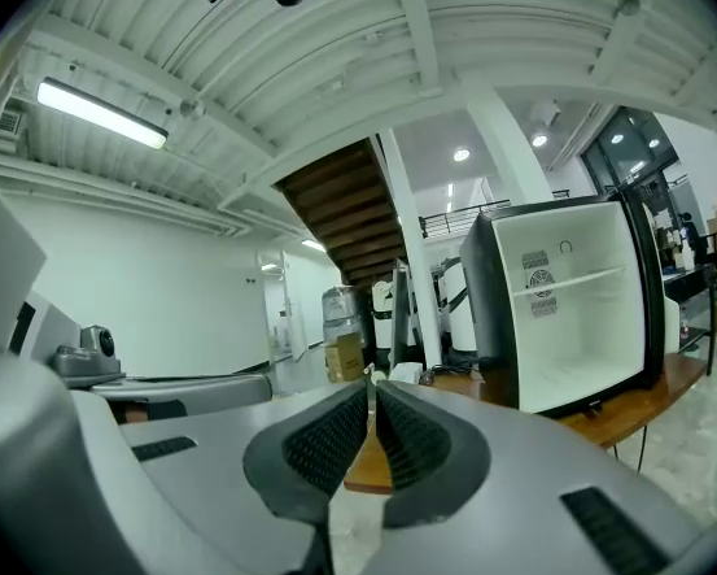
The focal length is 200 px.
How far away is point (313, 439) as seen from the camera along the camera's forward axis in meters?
0.06

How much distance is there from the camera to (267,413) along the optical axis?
67 millimetres

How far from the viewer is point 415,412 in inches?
2.68

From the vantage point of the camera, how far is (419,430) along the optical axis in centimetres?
6.5

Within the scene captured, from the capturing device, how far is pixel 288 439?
56mm

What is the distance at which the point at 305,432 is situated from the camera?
62 millimetres
